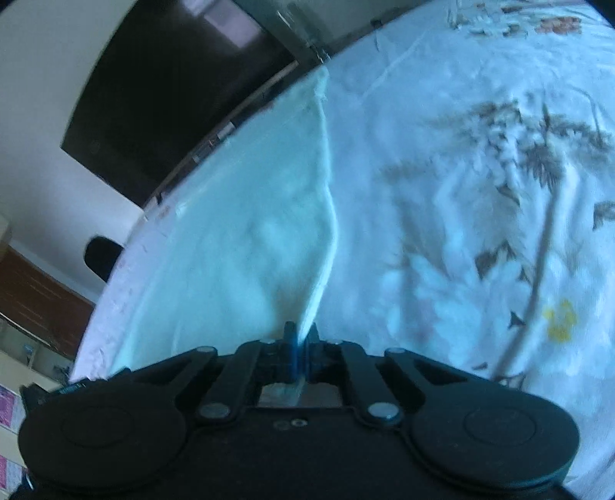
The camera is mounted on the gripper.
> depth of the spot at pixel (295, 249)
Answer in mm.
217 mm
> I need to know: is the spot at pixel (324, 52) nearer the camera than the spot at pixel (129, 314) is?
no
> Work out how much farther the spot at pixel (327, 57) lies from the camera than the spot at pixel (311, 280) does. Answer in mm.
742 mm
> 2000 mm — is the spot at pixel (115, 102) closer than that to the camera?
yes
